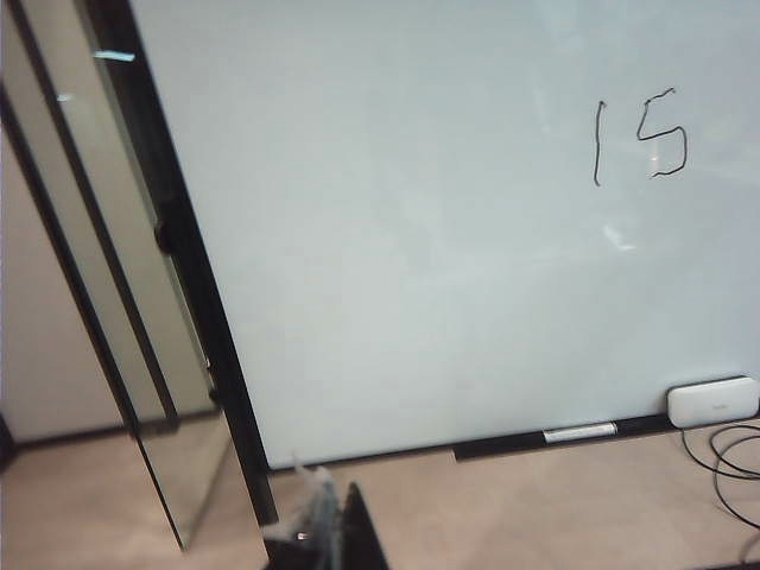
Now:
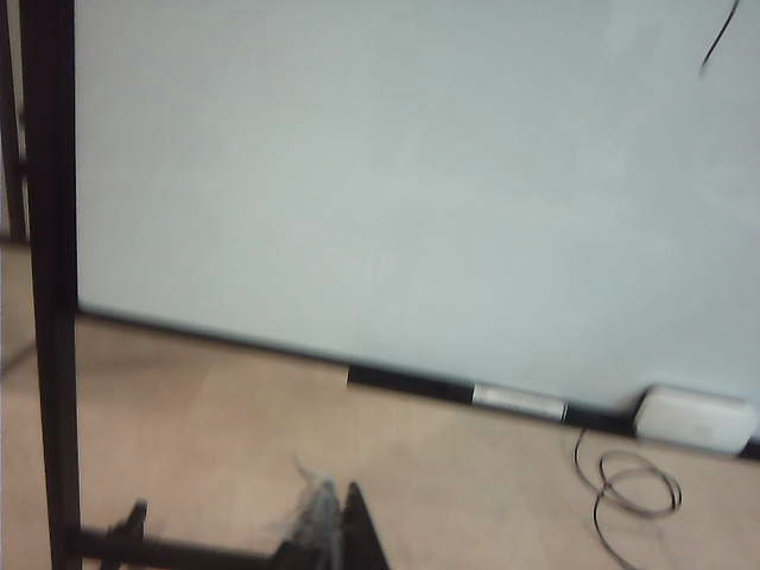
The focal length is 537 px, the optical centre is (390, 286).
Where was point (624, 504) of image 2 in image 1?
[743, 474]
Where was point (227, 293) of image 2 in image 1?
[359, 427]
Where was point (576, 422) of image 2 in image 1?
[626, 433]
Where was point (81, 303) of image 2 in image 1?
[270, 463]
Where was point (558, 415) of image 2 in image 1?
[612, 431]
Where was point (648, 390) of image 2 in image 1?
[668, 393]
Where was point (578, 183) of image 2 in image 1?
[553, 281]
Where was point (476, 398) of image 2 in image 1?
[549, 439]
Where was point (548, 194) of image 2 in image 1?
[536, 295]
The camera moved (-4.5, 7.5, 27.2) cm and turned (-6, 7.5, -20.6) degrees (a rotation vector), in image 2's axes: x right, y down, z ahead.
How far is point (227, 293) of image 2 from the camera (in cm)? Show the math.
Match in image 1: (359, 427)
Lens distortion: small
Without the rotation = (359, 427) rotated by (6, -7.5, 20.6) degrees = (252, 339)
Parallax in y = 339 - 293 = 46 px
Pixels from centre = 339 - 286 = 53 px
Depth = (focal length × move down - pixels from centre × move ahead) / parallax = (537 × 7.5 - 53 × 27.2) / 46 = (4027.5 - 1441.6) / 46 = 2585.9 / 46 = 56.2 cm
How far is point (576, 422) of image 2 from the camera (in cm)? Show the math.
Match in image 1: (626, 433)
Lens distortion: small
Without the rotation = (626, 433) rotated by (6, -7.5, 20.6) degrees = (491, 427)
Parallax in x = 491 - 576 = -85 px
Pixels from centre = 491 - 390 = 101 px
Depth = (focal length × move right - pixels from centre × move ahead) / parallax = (537 × (-4.5) - 101 × 27.2) / (-85) = (-2416.5 - 2747.2) / (-85) = -5163.7 / (-85) = 60.7 cm
